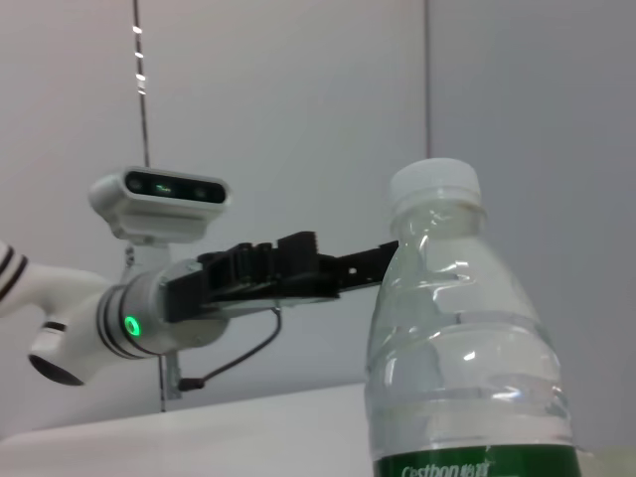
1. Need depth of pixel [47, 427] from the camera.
30.9 inches
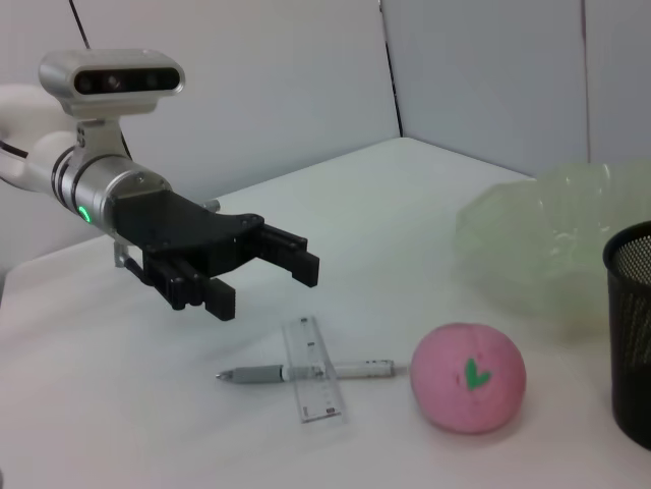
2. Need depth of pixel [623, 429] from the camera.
13.9 inches
